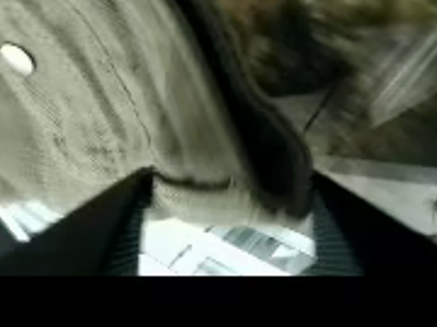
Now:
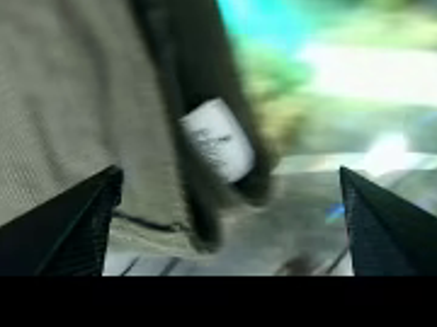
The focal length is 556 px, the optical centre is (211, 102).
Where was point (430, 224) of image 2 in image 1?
on the gripper
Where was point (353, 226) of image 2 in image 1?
on the gripper
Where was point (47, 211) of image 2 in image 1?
on the gripper
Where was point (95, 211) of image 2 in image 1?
on the gripper
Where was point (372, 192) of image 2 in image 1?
on the gripper
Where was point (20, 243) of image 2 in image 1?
on the gripper
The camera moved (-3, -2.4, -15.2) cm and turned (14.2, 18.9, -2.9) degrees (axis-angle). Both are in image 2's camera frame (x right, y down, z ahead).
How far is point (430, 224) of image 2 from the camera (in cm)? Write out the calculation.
Match in image 1: it moves with the camera, so can't triangulate
Estimated depth ≈ 15.3 cm
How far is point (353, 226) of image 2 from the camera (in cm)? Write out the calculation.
Match in image 1: it moves with the camera, so can't triangulate
Estimated depth ≈ 18.5 cm
